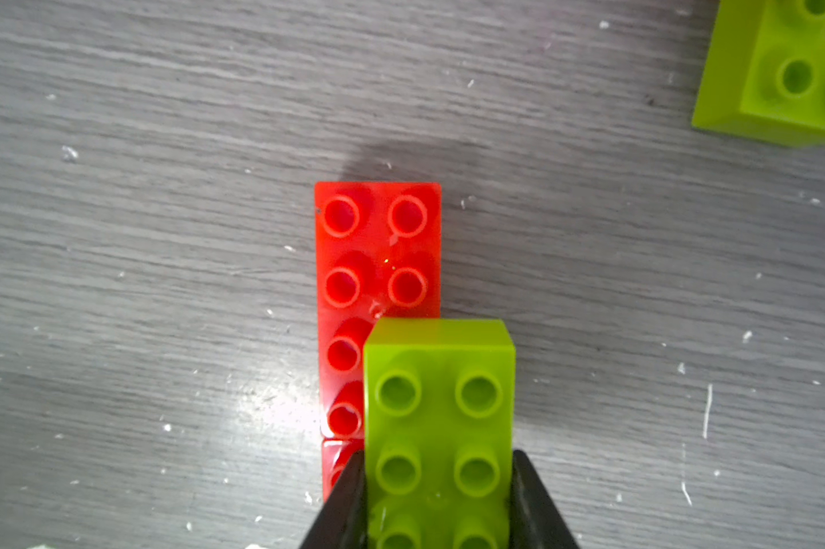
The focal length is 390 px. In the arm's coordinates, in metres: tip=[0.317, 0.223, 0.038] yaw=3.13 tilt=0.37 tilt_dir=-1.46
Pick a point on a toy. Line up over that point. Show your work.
Toy: at (377, 219)
Where the gripper would land: (445, 468)
Offset right in the picture: about -0.017 m
Offset up in the picture: about 0.058 m
Picture right, in the arm's axes = (cos(yaw), sin(yaw)) = (cos(3.13), sin(3.13)) = (-1.000, 0.012)
Picture up, in the arm's axes = (-sin(yaw), cos(yaw)) = (-0.012, -1.000)
Move = offset right * picture right + offset up * picture up = -0.017 * (-1.000, 0.012) + 0.058 * (-0.012, -1.000) = (0.016, -0.058) m
Target = tip + move = (0.317, 0.223) + (0.016, -0.058) = (0.333, 0.165) m
Distance to move = sqrt(0.016^2 + (-0.058)^2) = 0.060 m
Lined up before the move (within 0.02 m)? 0.060 >= 0.02, so no
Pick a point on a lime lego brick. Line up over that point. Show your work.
Lime lego brick: at (437, 366)
Where the gripper would land: (445, 468)
Offset right in the picture: about 0.000 m
Offset up in the picture: about 0.031 m
Picture right, in the arm's axes = (cos(yaw), sin(yaw)) = (cos(3.13), sin(3.13)) = (-1.000, 0.012)
Picture up, in the arm's axes = (-sin(yaw), cos(yaw)) = (-0.012, -1.000)
Move = offset right * picture right + offset up * picture up = 0.000 * (-1.000, 0.012) + 0.031 * (-0.012, -1.000) = (0.000, -0.031) m
Target = tip + move = (0.317, 0.223) + (0.000, -0.031) = (0.317, 0.192) m
Distance to move = sqrt(0.000^2 + (-0.031)^2) = 0.031 m
Lined up before the move (within 0.02 m)? 0.031 >= 0.02, so no
